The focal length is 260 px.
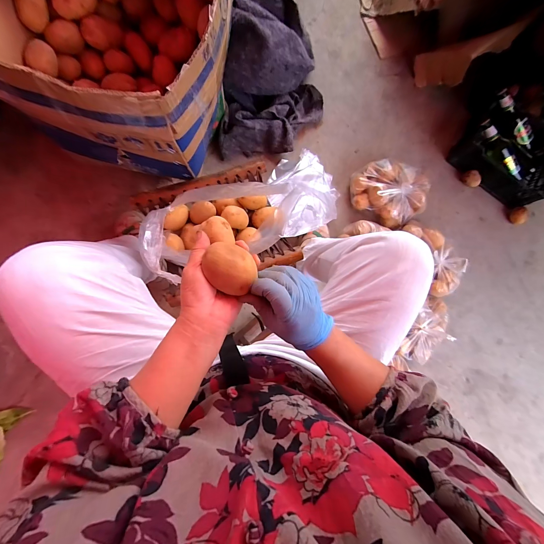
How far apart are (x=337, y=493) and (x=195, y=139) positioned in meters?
0.537

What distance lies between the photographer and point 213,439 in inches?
11.47

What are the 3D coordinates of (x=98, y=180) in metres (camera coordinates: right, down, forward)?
(-0.546, -0.287, 0.830)

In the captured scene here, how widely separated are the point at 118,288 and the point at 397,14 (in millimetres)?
1246

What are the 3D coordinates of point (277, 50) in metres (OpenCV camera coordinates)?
(0.016, -0.608, 0.724)

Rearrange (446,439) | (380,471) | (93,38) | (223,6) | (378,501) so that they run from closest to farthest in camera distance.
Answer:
(378,501) → (380,471) → (446,439) → (223,6) → (93,38)

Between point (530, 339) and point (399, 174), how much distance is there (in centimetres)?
69.7

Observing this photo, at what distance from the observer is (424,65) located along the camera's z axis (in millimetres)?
927

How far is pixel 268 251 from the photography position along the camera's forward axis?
23.37 inches

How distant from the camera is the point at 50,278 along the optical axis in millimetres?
341

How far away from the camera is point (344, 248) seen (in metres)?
0.523

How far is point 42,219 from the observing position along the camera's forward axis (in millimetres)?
859

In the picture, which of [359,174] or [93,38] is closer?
[93,38]

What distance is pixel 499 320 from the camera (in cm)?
86.9

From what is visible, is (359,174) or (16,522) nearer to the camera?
(16,522)

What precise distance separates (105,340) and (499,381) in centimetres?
114.9

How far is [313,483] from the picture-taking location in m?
0.226

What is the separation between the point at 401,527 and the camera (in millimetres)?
183

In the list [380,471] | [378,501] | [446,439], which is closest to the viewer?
[378,501]

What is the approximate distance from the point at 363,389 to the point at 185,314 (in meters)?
0.243

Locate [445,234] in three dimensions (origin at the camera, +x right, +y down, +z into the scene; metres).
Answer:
(0.605, -0.131, 0.921)

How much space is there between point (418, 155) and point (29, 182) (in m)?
1.303

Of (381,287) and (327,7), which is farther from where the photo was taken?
(327,7)
